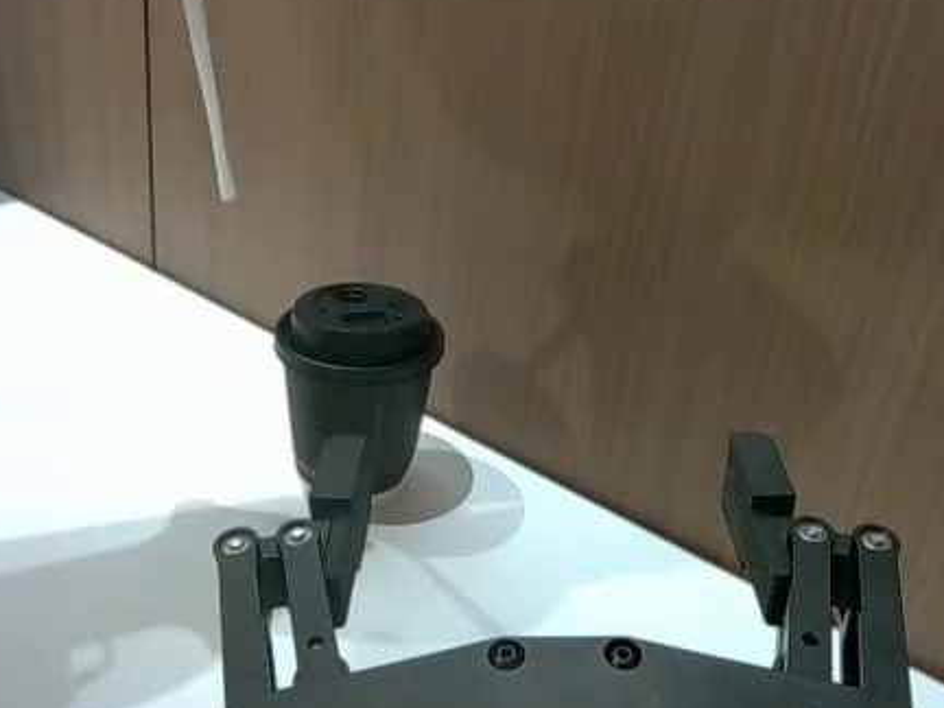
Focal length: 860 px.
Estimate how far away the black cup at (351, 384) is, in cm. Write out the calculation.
True size ≈ 7.2 cm
Edges: (286, 374), (426, 396)
Size in pixels = √((426 − 286)² + (396 − 374)²) = 142 px
Depth = focal length × true size / size in pixels = 860 × 7.2 / 142 = 43.6 cm
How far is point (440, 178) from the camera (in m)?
0.507
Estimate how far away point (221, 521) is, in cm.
44.4
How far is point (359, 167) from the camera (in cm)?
54.5
